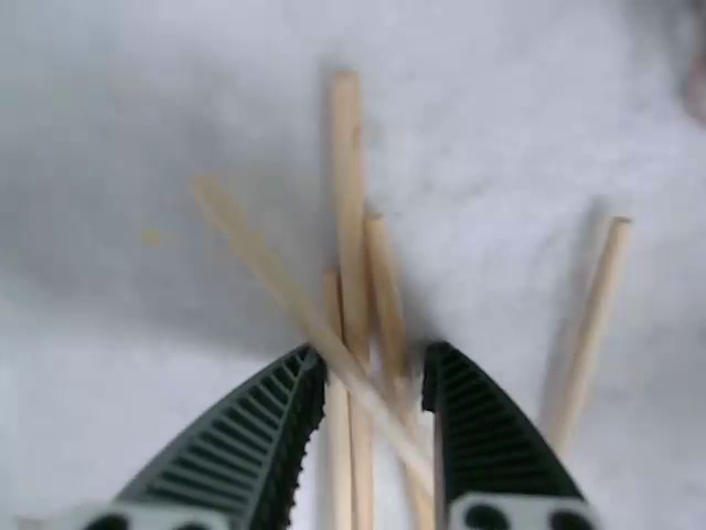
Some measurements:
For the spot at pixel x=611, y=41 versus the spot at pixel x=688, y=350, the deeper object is the spot at pixel x=688, y=350.
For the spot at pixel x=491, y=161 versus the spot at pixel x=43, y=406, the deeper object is the spot at pixel x=43, y=406.
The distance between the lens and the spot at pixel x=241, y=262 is 12.5 cm.
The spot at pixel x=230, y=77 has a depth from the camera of 10.8 cm.
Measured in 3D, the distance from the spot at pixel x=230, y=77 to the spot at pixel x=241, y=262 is 4.3 cm.
